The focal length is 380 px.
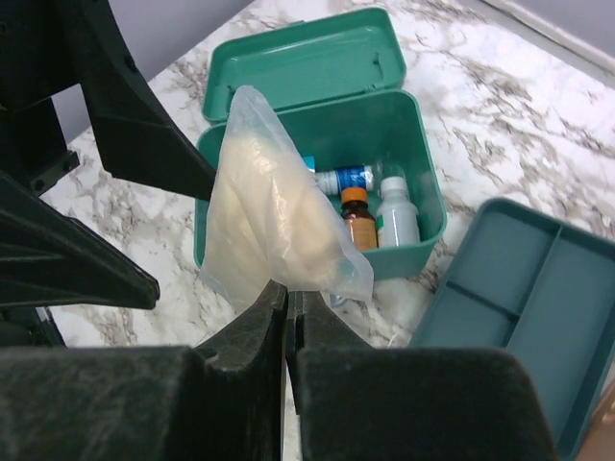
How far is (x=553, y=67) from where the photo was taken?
470 mm

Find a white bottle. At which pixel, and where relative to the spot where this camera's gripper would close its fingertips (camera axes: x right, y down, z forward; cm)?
(396,213), offset (9.7, -3.7, 24.2)

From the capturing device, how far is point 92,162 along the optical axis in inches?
21.91

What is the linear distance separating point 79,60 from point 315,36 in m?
0.35

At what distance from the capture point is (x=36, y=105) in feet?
0.57

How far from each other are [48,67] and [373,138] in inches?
12.15

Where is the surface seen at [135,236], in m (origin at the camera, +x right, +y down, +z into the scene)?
(-0.228, 0.006, 0.496)

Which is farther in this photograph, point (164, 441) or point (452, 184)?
point (452, 184)

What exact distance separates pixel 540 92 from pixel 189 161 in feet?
1.50

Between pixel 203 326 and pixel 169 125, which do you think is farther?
pixel 203 326

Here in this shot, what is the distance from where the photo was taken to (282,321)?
9.7 centimetres

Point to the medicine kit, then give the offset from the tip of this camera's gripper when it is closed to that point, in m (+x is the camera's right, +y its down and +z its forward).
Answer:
(413, 144), offset (0.110, -0.105, 0.223)

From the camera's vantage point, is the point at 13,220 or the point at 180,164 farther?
the point at 180,164

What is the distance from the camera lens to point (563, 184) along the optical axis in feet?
1.36

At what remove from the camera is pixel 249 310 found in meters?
0.10

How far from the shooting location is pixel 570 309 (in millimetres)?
369

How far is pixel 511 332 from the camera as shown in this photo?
14.55 inches

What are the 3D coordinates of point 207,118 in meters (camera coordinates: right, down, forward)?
(-0.106, -0.118, 0.390)

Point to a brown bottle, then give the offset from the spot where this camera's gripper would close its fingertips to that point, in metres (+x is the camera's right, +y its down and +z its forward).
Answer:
(360, 221), offset (0.060, -0.030, 0.246)

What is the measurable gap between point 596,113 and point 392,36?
258mm
